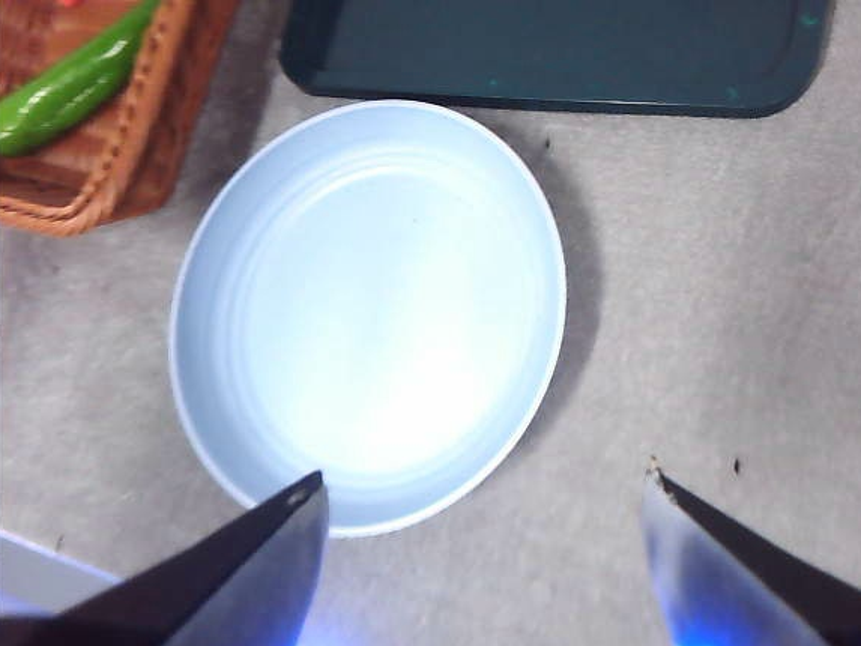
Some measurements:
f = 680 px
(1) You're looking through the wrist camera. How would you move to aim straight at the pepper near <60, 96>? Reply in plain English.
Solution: Relative to where the gripper currently aims, the pepper near <60, 96> lies 0.237 m to the left and 0.072 m up.
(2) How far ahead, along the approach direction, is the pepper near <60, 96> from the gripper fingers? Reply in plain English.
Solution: The forward distance from the fingertips along the approach axis to the pepper near <60, 96> is 0.292 m.
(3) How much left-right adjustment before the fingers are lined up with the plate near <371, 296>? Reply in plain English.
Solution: The off-center distance of the plate near <371, 296> from the gripper centerline is 0.055 m to the left.
